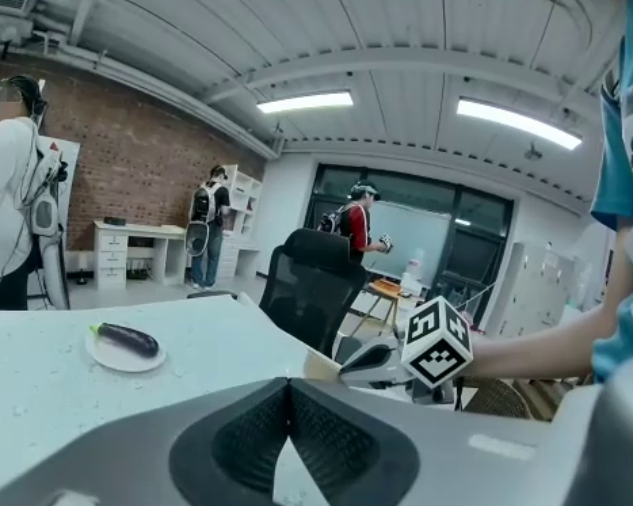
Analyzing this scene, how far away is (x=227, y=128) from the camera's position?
2820 millimetres

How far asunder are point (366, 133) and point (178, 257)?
3402 millimetres

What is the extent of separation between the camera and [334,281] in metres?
0.98

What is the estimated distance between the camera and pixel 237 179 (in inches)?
131.77

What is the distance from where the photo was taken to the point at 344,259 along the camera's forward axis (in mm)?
957

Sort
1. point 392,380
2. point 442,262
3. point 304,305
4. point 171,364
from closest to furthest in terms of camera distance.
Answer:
point 392,380
point 171,364
point 304,305
point 442,262

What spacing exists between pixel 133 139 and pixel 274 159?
2689 mm

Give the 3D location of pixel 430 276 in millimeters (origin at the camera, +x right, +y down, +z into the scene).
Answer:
(1905, 345, 3246)

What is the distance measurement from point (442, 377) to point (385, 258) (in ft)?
11.29

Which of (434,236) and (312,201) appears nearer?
(434,236)

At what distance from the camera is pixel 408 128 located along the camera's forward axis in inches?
103.37

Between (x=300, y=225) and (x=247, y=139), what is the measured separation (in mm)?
1807

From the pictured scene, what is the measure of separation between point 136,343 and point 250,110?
143.90 inches

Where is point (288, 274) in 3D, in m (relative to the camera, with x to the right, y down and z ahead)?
(-0.146, 0.111, 1.043)

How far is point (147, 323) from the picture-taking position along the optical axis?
0.37m

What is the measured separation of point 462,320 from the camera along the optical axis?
0.24 meters

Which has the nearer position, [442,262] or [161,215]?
[161,215]

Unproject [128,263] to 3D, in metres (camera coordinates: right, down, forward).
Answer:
(-2.490, 0.073, 2.052)

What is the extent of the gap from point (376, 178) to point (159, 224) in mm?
3680

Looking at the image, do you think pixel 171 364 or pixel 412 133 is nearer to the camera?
pixel 171 364

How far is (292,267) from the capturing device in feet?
3.43

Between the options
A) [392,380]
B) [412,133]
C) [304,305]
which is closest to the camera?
[392,380]

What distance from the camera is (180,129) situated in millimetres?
2399
